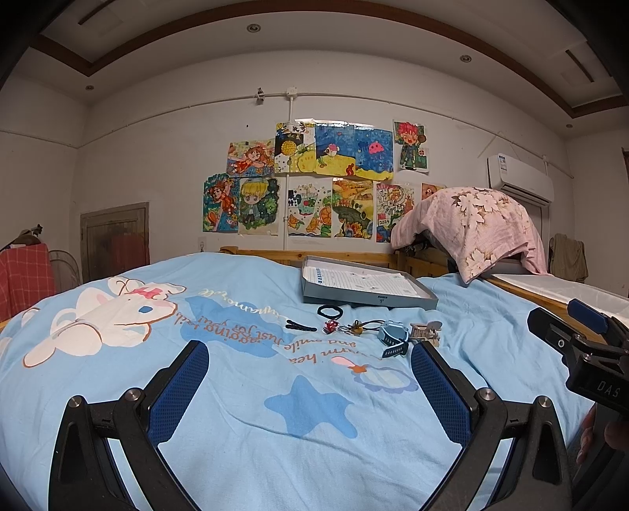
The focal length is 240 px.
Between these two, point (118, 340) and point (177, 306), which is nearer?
point (118, 340)

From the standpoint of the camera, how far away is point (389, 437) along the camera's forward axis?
16.8 centimetres

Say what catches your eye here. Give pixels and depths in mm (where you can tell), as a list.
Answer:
- blue watch [392,337]: 392 mm
- grey tray [370,289]
- hair clip [297,326]: 441 mm
- blue bed cover [244,393]: 229 mm
- black hair band [329,311]

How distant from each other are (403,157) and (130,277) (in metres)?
1.56

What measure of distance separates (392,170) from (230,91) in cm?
124.3

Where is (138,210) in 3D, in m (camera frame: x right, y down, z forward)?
(-1.274, -0.473, 1.412)

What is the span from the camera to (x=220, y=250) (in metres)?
1.38

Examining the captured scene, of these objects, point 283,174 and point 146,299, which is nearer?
point 146,299

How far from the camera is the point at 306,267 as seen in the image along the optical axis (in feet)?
2.44

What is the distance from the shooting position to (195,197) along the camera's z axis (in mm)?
1403

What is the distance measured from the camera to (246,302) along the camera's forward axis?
0.48 m

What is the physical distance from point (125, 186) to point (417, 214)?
78.64 inches

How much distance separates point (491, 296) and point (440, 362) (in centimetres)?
60.5

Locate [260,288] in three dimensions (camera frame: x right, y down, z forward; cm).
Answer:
(-11.3, 3.2, 53.1)

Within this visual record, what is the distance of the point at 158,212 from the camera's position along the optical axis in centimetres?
141.8

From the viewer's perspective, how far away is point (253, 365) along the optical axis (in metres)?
0.29

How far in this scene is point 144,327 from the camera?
0.28m

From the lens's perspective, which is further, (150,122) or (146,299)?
(150,122)
